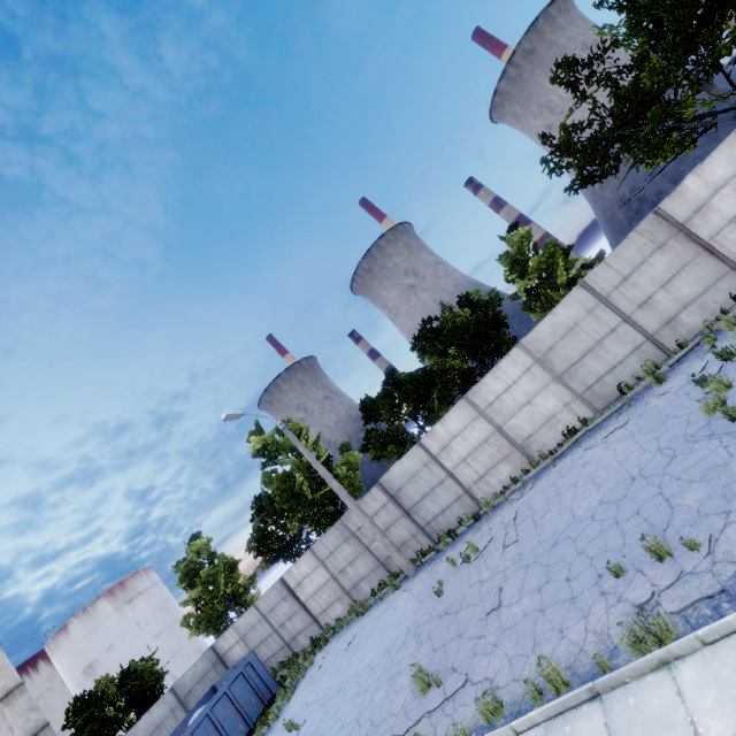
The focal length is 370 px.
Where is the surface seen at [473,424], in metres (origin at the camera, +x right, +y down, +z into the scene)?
(4.28, 2.32, 14.98)

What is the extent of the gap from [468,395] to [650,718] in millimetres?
11067

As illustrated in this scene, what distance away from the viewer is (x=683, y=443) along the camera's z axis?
7.89m

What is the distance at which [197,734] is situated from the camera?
14.7m

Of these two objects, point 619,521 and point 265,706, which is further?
point 265,706

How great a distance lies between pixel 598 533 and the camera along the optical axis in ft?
25.5

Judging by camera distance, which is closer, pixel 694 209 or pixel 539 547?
pixel 539 547

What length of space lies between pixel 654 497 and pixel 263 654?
76.6 feet

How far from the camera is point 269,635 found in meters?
21.1

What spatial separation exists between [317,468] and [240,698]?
1067 cm

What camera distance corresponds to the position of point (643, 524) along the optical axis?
22.6 ft

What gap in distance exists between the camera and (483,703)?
21.5 ft

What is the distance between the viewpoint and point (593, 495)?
9125 millimetres

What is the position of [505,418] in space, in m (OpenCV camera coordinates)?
(5.39, 1.96, 14.45)

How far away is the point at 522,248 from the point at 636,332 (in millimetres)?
6805

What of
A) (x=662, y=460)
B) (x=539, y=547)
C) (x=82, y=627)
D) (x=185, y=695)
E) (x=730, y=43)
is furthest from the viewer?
(x=82, y=627)

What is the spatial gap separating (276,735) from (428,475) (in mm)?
10918

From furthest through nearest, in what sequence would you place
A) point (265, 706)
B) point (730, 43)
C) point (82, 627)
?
point (82, 627), point (265, 706), point (730, 43)

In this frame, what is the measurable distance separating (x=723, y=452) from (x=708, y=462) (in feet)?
0.98

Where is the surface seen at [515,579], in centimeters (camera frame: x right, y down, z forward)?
(359, 513, 894)

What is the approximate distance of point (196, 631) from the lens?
2384 cm

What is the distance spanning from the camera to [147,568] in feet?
171
